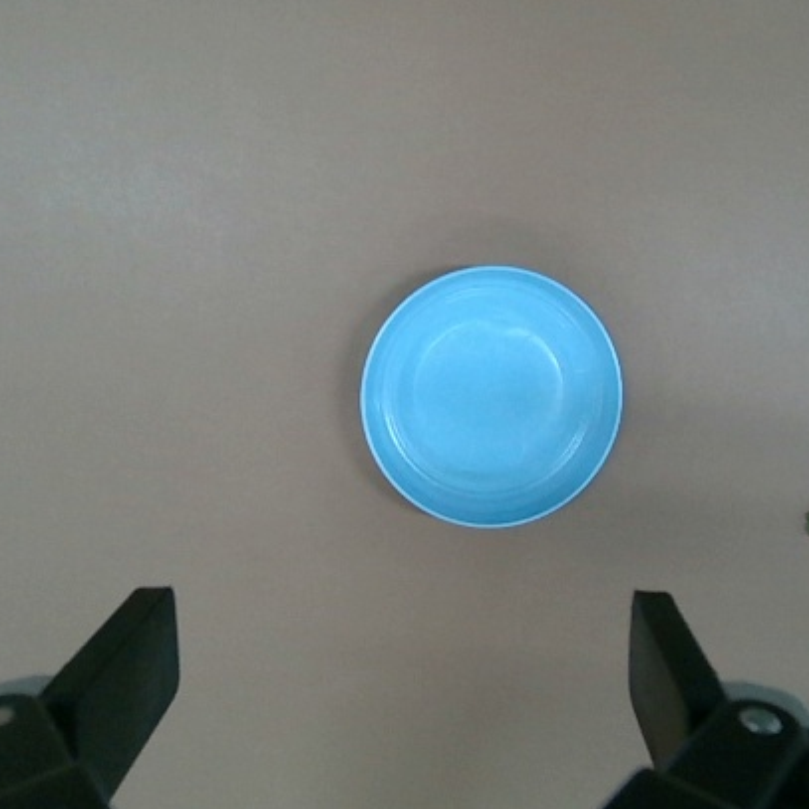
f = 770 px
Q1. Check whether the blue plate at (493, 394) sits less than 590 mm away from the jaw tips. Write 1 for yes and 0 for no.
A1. 1

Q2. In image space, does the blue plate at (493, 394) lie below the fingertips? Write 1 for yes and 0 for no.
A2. 0

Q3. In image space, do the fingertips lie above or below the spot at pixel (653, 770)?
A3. above

